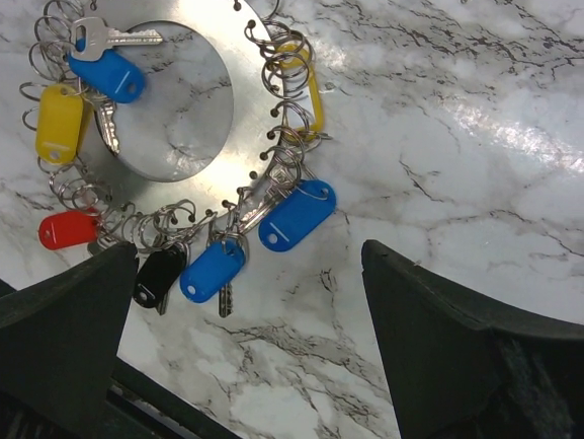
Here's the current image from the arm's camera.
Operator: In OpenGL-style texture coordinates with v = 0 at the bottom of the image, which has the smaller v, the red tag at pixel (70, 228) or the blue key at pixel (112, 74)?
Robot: the red tag
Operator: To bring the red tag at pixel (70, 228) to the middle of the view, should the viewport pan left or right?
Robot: left
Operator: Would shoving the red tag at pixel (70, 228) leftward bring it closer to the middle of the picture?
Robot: no
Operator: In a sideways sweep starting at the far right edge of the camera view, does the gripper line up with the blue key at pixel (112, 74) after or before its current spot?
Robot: after
